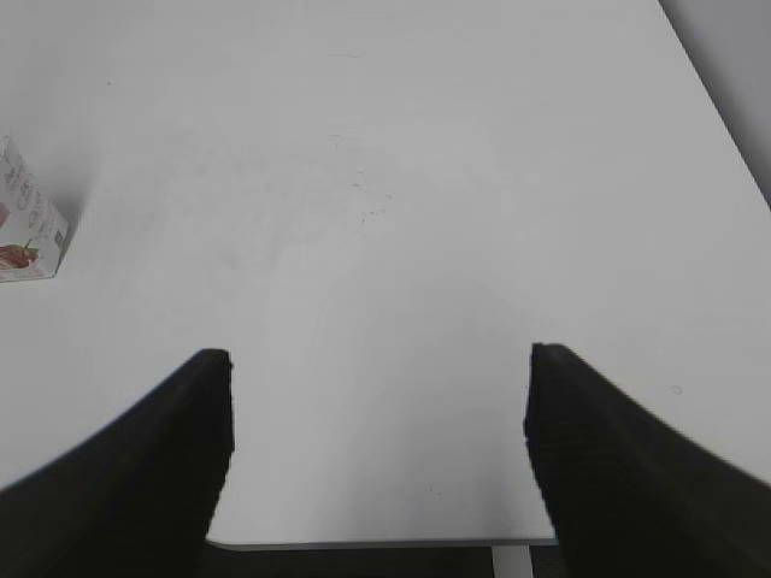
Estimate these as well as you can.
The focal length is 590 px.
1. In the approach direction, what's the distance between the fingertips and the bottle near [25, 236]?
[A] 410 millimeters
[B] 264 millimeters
[B] 264 millimeters
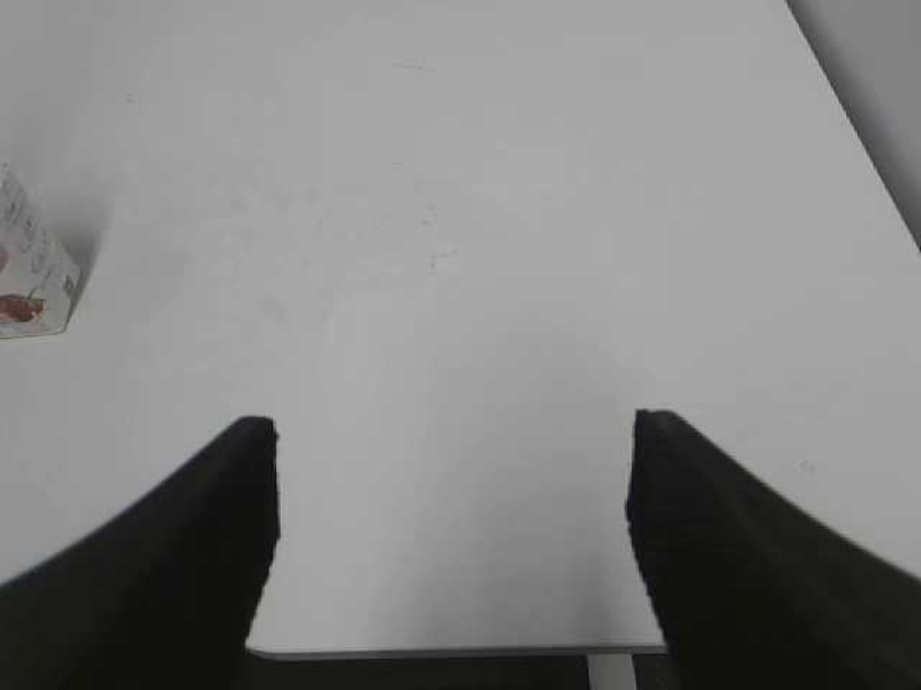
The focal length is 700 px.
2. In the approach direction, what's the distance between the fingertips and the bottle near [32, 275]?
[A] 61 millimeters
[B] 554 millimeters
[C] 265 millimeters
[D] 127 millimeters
[C] 265 millimeters
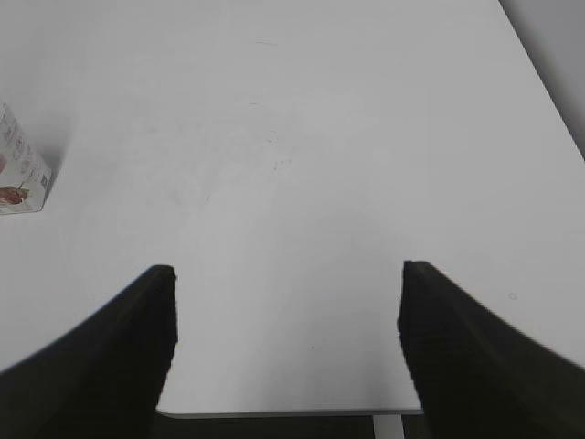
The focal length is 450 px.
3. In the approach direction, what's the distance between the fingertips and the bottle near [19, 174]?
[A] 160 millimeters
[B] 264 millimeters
[B] 264 millimeters
